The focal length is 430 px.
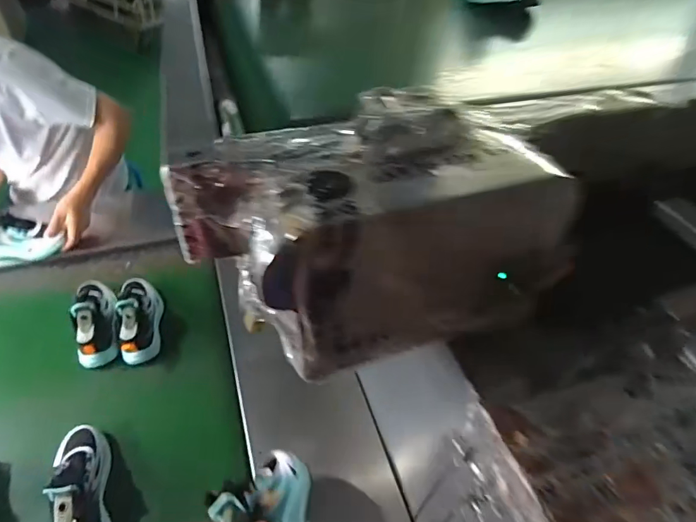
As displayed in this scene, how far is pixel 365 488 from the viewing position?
74.9cm

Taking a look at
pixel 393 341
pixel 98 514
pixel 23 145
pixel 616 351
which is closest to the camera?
pixel 393 341

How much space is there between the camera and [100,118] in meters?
1.10

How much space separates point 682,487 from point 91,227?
1296 mm

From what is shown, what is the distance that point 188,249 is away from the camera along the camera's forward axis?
37.1 centimetres

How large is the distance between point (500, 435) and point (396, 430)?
37.1cm

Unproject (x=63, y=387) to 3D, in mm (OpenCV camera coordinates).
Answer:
(-578, 257, 882)

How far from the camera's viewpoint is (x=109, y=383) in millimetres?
901

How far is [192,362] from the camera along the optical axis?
937 mm

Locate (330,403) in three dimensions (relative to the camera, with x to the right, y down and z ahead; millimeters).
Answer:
(-39, 326, 993)

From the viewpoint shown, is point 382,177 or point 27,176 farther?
point 27,176

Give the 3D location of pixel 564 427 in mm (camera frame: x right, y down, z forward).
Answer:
(213, 164, 429)

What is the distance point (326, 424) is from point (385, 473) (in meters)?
0.25

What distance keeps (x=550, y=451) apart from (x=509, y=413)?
0.05 m

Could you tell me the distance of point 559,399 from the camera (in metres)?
0.44

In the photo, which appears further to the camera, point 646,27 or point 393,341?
point 646,27

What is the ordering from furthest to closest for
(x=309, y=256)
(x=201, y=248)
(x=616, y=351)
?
(x=616, y=351), (x=201, y=248), (x=309, y=256)

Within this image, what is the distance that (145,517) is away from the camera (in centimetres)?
72.9

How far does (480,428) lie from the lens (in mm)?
456

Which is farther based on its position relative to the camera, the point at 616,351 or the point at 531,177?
the point at 616,351

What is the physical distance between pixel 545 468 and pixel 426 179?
296 mm

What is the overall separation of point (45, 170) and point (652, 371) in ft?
4.68

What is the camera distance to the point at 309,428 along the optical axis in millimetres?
1018
